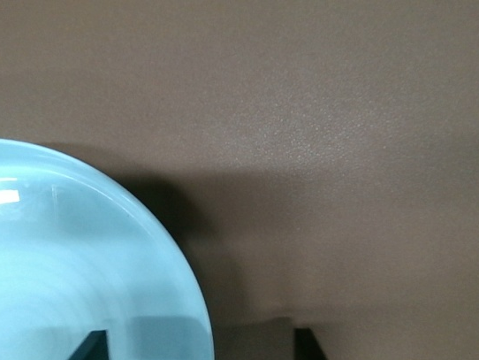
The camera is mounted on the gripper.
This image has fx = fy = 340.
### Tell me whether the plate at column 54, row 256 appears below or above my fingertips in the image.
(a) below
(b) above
b

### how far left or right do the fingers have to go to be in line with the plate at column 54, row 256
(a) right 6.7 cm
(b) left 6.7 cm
b

